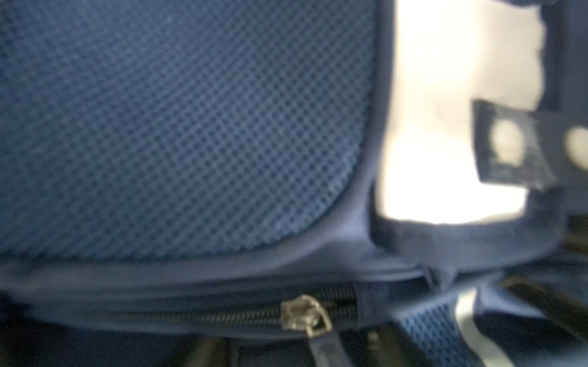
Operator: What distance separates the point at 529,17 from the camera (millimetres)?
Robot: 63 mm.
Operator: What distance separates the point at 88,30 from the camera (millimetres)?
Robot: 54 mm.
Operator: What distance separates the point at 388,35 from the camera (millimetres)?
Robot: 55 mm.
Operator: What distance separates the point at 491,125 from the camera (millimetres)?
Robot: 59 mm.
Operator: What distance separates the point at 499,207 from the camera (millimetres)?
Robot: 62 mm.
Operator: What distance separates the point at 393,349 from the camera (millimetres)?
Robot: 63 mm.
